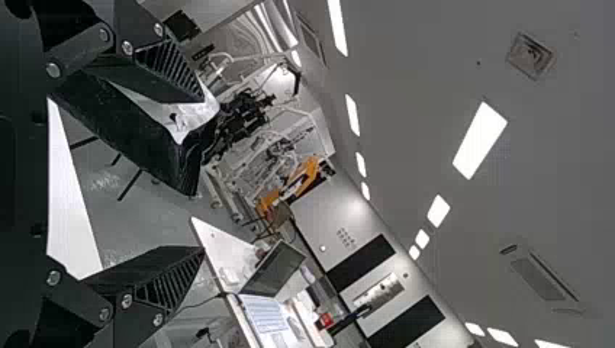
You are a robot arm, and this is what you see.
The 3D distance between the surface at (589,268) and the surface at (454,235) comes to 2.32 m.
Measured from the camera, the surface at (264,284) is 1.20 m away.
From the surface at (399,74) to the surface at (499,321) it is 4.86 m.
Of the surface at (335,205) and the surface at (399,74), the one farther from the camera is the surface at (335,205).
A straight line from the surface at (264,284) to the surface at (335,205) would be 6.33 m long.
Looking through the camera, the surface at (589,268) is about 2.70 m away.
Seen from the camera, the surface at (454,235) lies further off than the surface at (177,203) by about 1.96 m.
The camera sees the surface at (499,321) at a depth of 5.56 m.
